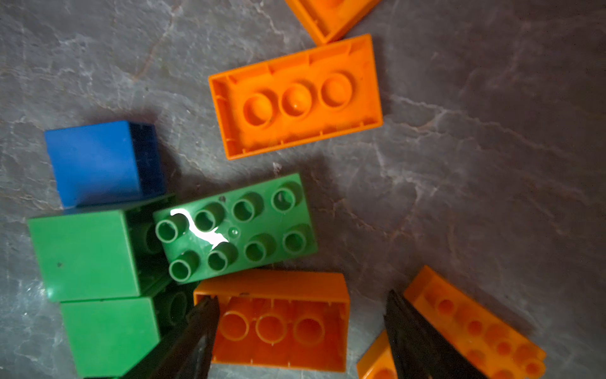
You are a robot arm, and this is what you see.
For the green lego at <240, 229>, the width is 0.031 meters.
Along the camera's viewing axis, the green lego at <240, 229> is 0.086 meters out.
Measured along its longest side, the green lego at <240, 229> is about 0.062 meters.
